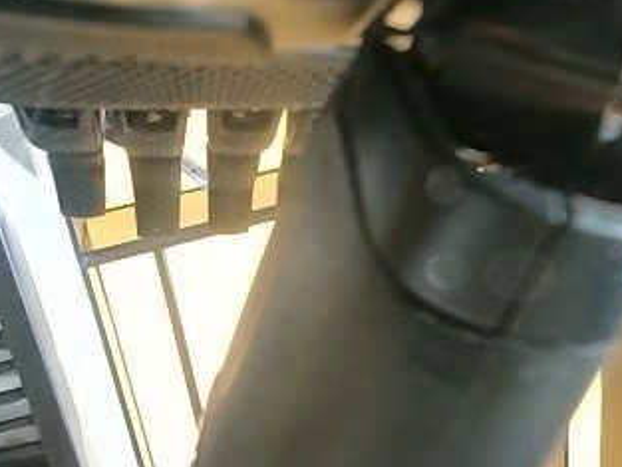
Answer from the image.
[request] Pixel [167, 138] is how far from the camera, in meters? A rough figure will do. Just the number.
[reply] 0.12
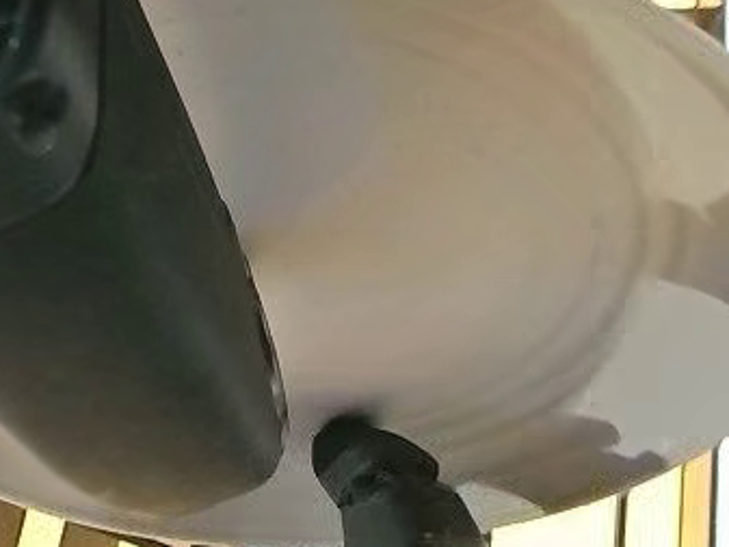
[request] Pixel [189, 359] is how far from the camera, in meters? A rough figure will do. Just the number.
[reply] 0.07
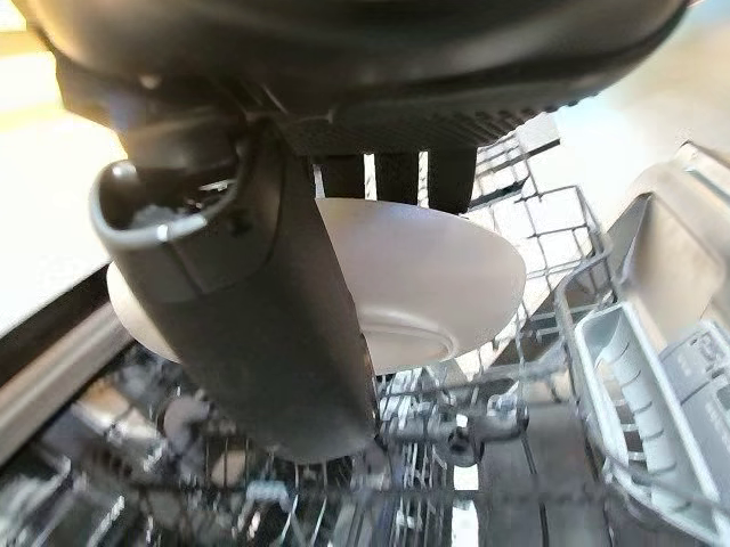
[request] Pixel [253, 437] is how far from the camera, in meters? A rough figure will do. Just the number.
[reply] 0.08
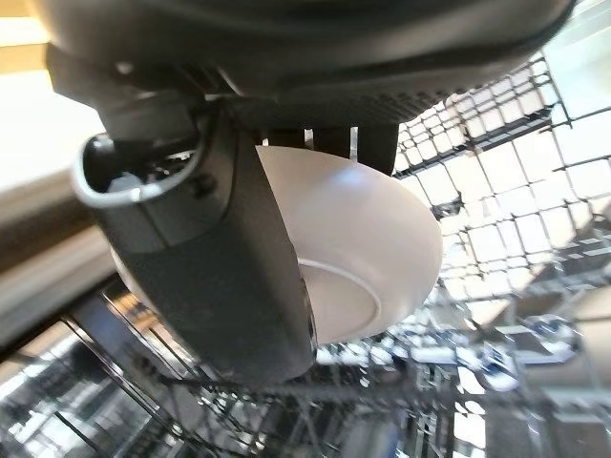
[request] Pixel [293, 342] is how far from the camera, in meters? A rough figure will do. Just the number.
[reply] 0.07
